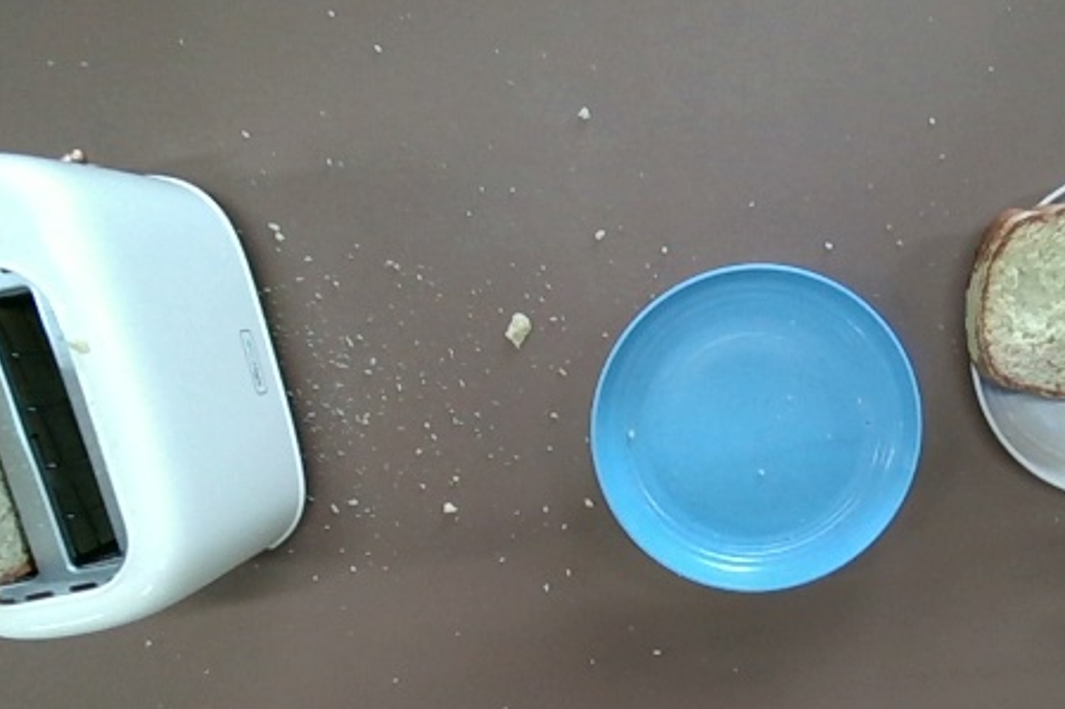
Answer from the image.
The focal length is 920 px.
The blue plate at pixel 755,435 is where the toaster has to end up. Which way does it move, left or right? right
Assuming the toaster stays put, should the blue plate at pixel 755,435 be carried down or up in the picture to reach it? up
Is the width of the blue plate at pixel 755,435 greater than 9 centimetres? yep
